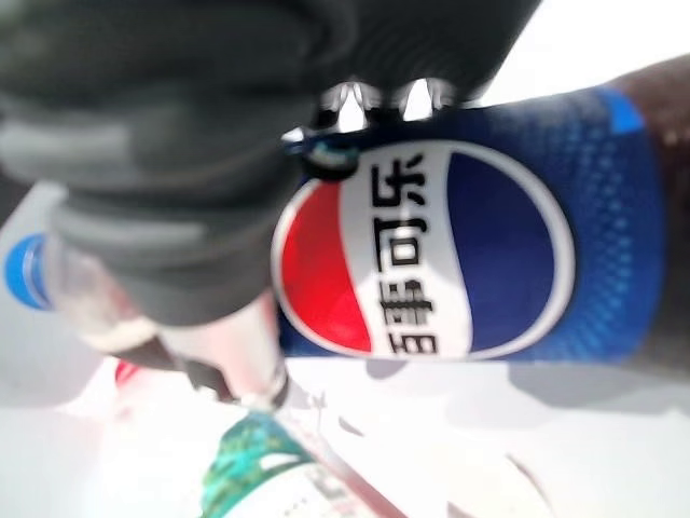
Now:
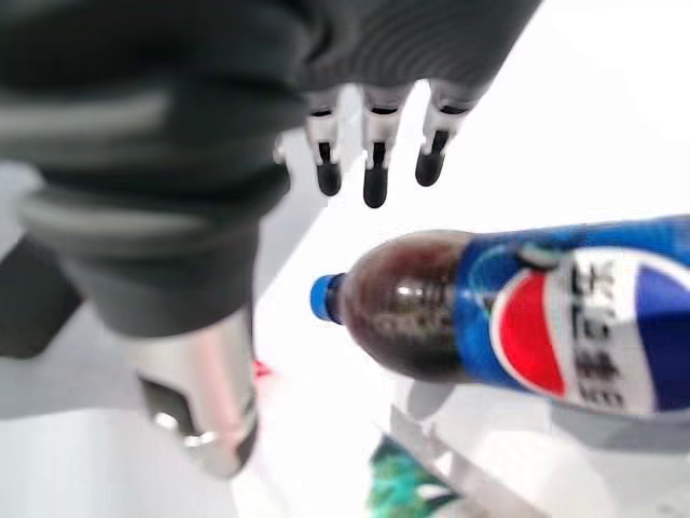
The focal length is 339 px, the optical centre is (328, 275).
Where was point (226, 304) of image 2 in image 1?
on the gripper
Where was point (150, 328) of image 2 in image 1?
on the gripper
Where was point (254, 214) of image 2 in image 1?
on the gripper
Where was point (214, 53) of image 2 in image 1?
on the gripper
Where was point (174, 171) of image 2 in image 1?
on the gripper
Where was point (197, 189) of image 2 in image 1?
on the gripper
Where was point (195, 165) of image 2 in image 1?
on the gripper
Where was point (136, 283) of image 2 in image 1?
on the gripper
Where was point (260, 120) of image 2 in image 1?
on the gripper
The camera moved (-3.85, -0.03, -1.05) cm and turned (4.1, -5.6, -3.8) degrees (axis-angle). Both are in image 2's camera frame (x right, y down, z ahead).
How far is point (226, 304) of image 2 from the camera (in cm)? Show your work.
Match in image 1: it moves with the camera, so can't triangulate
Depth by eye ≈ 6.6 cm
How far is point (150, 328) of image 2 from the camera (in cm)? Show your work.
Match in image 1: it moves with the camera, so can't triangulate
Depth by eye ≈ 6.3 cm
